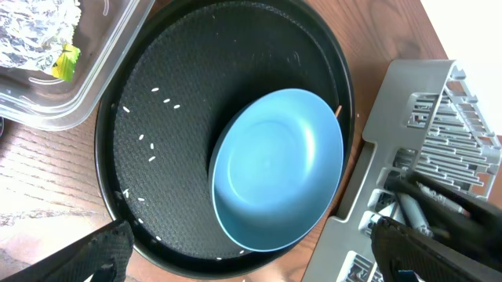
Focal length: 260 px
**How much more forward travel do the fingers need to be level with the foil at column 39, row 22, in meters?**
0.133 m along the approach axis.

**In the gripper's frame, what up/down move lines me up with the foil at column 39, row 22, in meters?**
It's 0.069 m up.

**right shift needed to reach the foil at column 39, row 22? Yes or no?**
No

